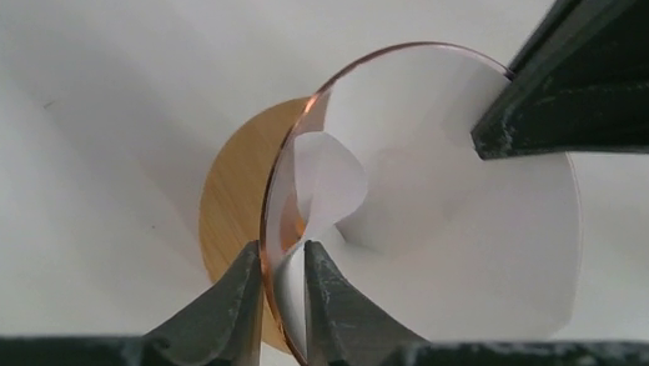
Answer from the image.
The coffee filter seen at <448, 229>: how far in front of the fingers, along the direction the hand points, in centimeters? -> 2.4
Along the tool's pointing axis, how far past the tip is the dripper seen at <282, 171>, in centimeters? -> 1.6
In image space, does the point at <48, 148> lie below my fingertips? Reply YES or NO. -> NO
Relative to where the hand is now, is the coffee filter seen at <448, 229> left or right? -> right
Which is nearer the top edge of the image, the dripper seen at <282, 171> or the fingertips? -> the dripper seen at <282, 171>
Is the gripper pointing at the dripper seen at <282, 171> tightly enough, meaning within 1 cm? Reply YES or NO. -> NO
